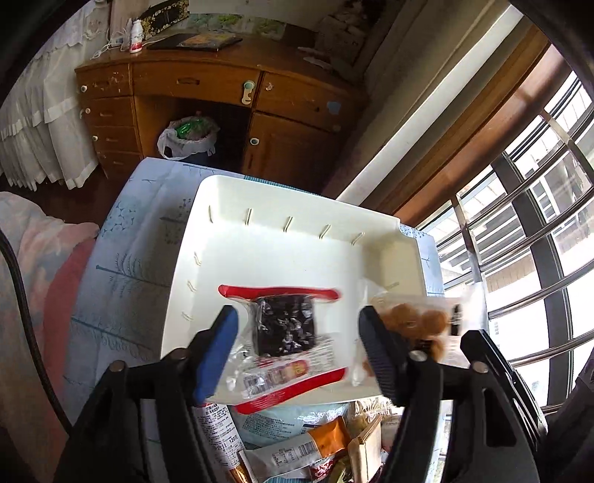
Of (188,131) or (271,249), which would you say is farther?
(188,131)

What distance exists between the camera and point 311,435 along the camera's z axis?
195 mm

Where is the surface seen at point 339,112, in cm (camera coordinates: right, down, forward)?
(14.4, -45.7, 64.0)

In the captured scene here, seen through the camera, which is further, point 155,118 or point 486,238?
point 155,118

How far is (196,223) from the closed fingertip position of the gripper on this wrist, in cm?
16.8

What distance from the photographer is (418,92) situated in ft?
1.148

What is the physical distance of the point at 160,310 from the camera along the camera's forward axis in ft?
0.810

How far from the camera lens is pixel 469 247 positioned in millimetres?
442

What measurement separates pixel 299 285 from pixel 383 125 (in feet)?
1.514

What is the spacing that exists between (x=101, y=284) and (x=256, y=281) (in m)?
0.228

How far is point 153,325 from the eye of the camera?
0.236 meters

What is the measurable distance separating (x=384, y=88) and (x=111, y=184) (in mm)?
1364

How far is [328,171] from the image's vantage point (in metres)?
0.854

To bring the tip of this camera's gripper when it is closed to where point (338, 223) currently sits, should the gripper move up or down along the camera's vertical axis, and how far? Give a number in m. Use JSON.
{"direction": "up", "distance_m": 0.077}

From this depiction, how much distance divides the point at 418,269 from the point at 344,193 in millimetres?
430

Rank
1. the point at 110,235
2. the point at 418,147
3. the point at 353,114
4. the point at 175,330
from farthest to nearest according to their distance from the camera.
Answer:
the point at 353,114
the point at 418,147
the point at 110,235
the point at 175,330

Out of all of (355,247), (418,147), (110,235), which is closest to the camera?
(110,235)

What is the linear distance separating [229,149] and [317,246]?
102.8cm

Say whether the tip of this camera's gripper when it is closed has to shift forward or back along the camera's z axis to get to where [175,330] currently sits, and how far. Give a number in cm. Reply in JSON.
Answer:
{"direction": "forward", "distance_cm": 6.4}

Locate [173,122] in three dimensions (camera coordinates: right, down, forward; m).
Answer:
(-0.637, -0.679, 0.926)

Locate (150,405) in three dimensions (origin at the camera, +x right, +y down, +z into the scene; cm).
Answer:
(-17.6, 18.6, 19.0)

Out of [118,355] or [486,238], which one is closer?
[118,355]

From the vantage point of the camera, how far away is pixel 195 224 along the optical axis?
9.38 inches

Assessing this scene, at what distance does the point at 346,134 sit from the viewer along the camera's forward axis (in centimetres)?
71.4

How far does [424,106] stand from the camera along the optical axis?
14.03 inches

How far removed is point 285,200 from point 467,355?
0.859 ft

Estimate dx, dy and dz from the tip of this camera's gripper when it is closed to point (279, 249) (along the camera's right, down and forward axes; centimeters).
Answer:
(-2.3, -3.8, 20.5)
